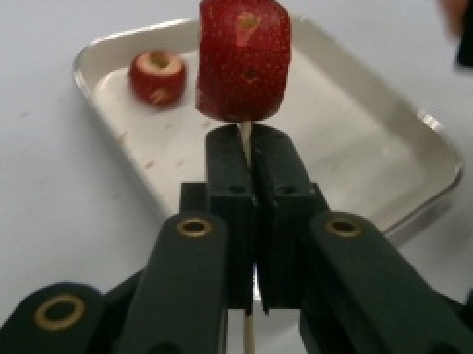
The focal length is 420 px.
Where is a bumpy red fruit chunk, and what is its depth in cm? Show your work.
Pixel: (244, 20)
Opposite edges: (200, 54), (289, 59)
Size in the image = √((289 − 200)² + (59 − 54)²) = 89 px
Real size ≈ 1.7 cm
Distance from the camera = focal length × real size ÷ size in the image = 420 × 1.7 ÷ 89 = 8.0 cm
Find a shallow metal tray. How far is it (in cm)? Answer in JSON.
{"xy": [382, 162], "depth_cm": 21.1}
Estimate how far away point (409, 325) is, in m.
0.048
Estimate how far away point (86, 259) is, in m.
0.153
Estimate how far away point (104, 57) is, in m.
0.212
